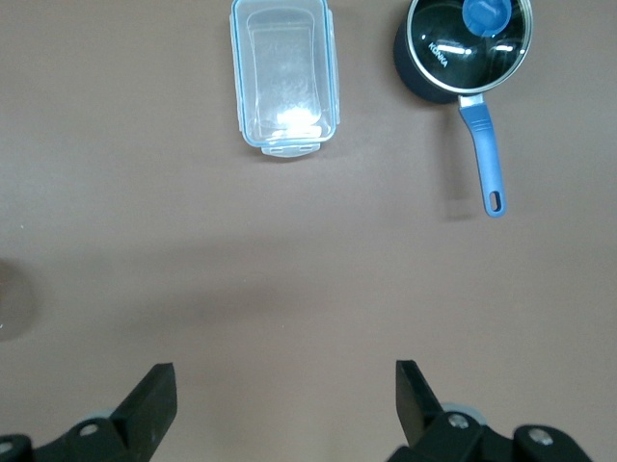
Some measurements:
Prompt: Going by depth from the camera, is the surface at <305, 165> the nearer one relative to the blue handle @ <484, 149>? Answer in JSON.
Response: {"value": false}

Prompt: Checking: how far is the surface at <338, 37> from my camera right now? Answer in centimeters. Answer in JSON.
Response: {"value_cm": 57.2}

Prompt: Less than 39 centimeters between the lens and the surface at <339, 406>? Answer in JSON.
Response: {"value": false}

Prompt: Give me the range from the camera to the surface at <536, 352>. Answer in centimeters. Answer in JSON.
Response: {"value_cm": 64.2}

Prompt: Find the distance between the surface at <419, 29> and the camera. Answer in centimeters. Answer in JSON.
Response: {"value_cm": 50.3}

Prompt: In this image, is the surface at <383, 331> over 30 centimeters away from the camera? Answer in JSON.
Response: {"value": true}

